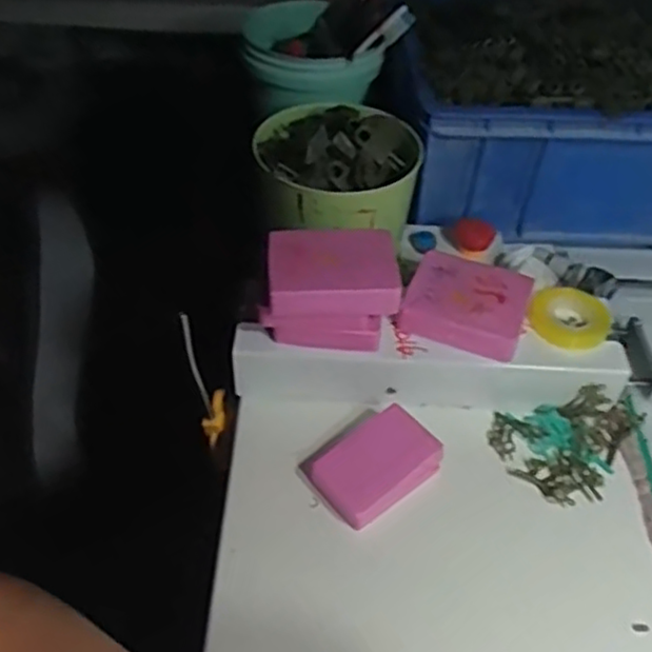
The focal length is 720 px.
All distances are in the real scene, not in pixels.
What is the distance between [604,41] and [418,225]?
195 mm

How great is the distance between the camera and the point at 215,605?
0.38 m

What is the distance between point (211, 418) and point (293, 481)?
8.1 centimetres

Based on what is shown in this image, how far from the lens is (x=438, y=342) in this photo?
0.46 m

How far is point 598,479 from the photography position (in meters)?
0.44

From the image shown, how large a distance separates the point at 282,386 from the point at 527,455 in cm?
16.5

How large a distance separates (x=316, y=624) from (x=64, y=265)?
66.2 cm

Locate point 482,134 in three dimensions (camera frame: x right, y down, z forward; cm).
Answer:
(11.7, -14.3, 53.2)

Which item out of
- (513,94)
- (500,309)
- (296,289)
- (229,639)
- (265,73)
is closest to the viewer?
(229,639)

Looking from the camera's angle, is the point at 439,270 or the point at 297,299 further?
the point at 439,270

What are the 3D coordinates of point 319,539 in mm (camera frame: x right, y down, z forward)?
(-4, 125, 419)

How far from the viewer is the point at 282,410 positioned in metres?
0.47

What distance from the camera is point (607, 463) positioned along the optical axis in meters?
0.45

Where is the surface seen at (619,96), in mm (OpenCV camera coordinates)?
(216, -169, 521)

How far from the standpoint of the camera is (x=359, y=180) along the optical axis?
1.553 feet

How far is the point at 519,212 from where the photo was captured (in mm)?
592

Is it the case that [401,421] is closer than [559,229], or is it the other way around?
[401,421]

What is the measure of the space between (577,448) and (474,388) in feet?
0.25

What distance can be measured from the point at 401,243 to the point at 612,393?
0.634ft

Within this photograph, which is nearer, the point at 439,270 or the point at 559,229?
the point at 439,270

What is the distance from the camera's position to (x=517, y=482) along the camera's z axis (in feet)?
1.46

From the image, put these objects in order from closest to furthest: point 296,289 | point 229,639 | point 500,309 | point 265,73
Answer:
point 229,639 < point 296,289 < point 500,309 < point 265,73

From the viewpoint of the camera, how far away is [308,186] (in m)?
0.46
